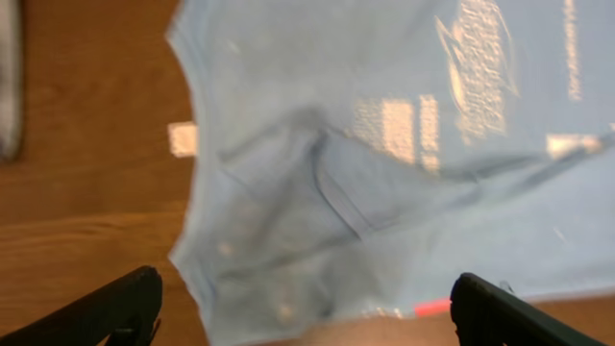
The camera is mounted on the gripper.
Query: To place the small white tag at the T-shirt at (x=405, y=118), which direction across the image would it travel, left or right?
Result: right
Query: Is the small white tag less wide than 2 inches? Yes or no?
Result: yes
